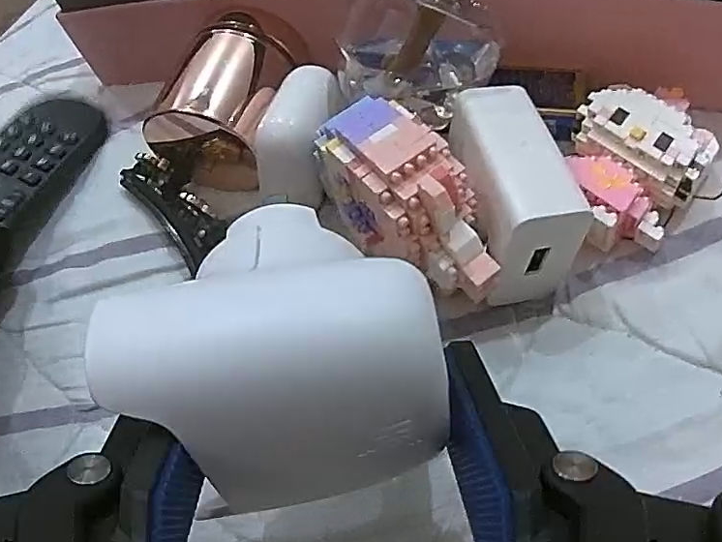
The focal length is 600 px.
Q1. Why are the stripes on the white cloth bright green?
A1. They aren't green; they're greyish purple.

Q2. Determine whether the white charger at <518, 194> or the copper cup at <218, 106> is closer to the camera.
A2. white charger

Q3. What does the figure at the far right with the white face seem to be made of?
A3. Small plastic building bricks

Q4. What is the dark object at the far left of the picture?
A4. A remote control

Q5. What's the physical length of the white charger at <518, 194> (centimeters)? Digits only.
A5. 6.1

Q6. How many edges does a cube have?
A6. A cube has 12 edges.

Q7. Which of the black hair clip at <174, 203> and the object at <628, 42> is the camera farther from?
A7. black hair clip

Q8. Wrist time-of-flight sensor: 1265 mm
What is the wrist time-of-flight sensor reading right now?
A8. The wrist time-of-flight sensor reads 1265 mm.

